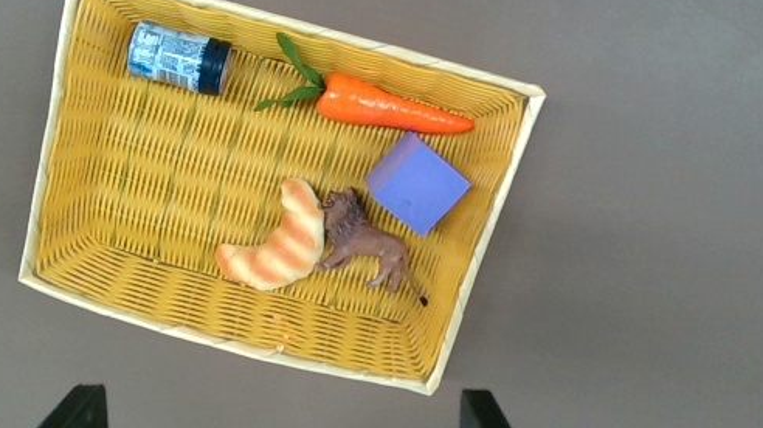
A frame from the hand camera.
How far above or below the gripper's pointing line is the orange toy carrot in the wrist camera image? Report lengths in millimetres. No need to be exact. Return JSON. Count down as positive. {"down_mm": -90}
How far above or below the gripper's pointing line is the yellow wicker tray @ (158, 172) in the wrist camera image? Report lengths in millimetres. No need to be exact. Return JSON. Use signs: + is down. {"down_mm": -24}
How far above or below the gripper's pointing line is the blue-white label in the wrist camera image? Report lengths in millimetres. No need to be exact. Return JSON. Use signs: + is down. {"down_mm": -125}
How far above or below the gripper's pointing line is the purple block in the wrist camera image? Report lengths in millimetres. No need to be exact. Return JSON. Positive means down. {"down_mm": -22}
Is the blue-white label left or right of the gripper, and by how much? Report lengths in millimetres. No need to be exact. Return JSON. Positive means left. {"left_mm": 120}
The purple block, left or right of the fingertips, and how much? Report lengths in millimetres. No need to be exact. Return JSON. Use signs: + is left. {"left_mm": -84}
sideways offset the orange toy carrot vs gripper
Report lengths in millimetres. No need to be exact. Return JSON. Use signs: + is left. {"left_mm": -30}
